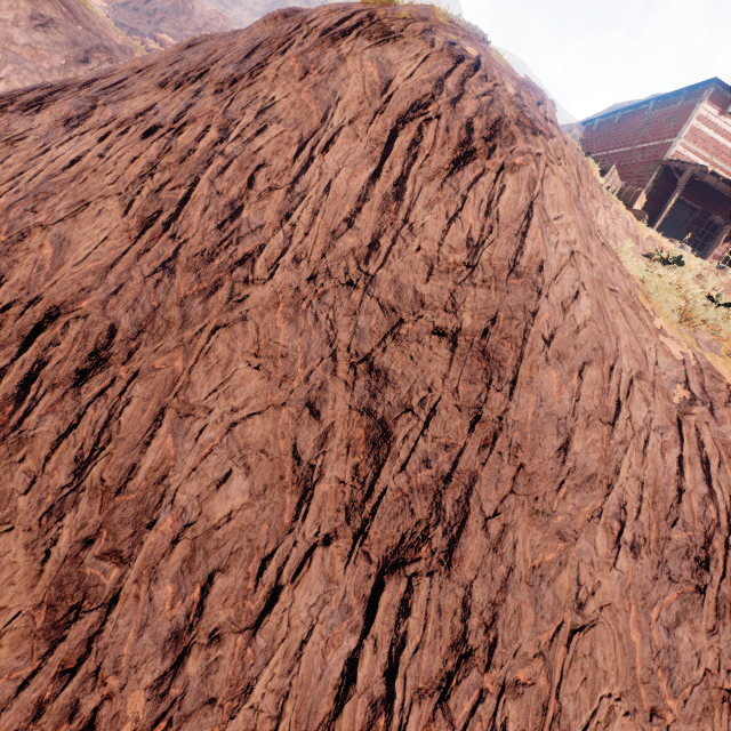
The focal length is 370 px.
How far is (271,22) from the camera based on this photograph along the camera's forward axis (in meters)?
6.97

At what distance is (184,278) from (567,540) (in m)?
4.65

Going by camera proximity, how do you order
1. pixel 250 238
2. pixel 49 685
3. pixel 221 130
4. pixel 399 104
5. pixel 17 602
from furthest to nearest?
pixel 221 130
pixel 399 104
pixel 250 238
pixel 17 602
pixel 49 685

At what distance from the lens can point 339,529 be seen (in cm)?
335

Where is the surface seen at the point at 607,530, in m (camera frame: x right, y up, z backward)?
(2.29, -1.56, -3.46)

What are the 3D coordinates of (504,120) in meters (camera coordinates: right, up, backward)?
(1.63, 2.88, -4.29)

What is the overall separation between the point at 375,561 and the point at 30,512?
9.89ft

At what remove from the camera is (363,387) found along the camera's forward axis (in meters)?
3.59

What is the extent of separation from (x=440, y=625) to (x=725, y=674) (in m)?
2.60

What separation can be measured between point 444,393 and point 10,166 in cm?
710

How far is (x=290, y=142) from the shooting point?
4473 mm

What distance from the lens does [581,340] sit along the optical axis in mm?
3826

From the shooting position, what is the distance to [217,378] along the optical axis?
3.56 metres

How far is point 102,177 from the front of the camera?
15.9 ft

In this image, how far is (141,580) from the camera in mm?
3041

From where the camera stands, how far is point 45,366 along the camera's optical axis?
366 cm

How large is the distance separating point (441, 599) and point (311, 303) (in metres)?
3.00

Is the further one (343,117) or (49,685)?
(343,117)

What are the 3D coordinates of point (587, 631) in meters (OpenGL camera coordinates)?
(1.97, -2.36, -3.25)

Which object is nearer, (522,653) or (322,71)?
(522,653)

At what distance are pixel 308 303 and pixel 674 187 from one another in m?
20.1

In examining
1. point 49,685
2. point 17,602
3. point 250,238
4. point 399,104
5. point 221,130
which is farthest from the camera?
point 221,130
